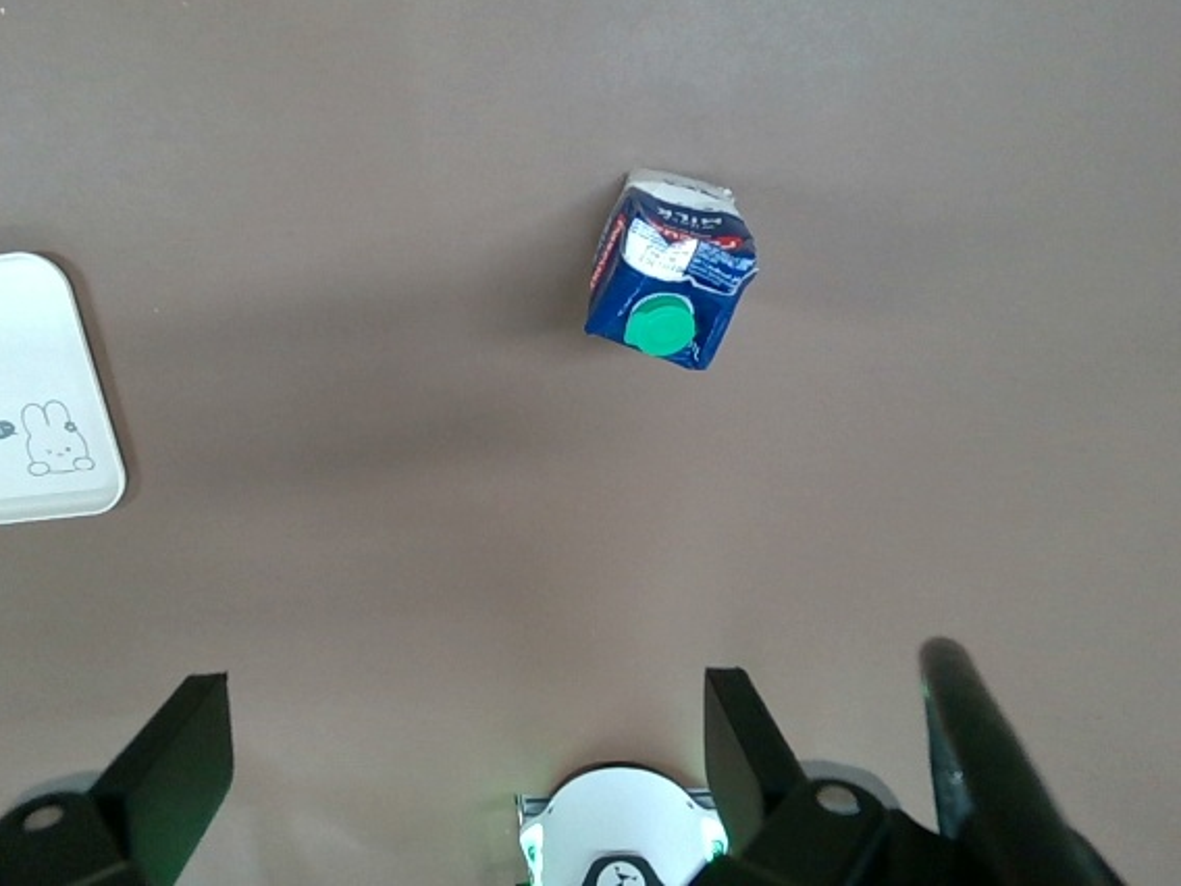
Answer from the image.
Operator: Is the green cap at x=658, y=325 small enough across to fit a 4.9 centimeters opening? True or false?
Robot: true
